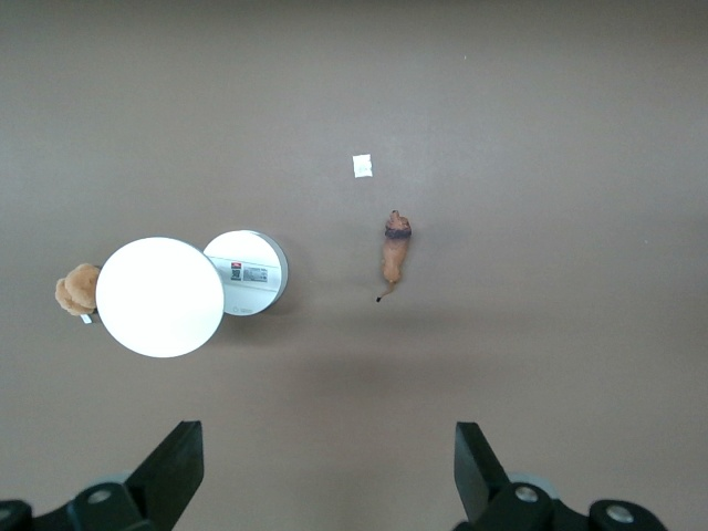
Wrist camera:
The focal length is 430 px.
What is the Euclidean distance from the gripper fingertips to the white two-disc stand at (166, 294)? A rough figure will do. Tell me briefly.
Around 29 centimetres, I'd say.
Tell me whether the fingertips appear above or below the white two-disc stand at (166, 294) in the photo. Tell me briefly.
In the photo, the fingertips are below the white two-disc stand at (166, 294).
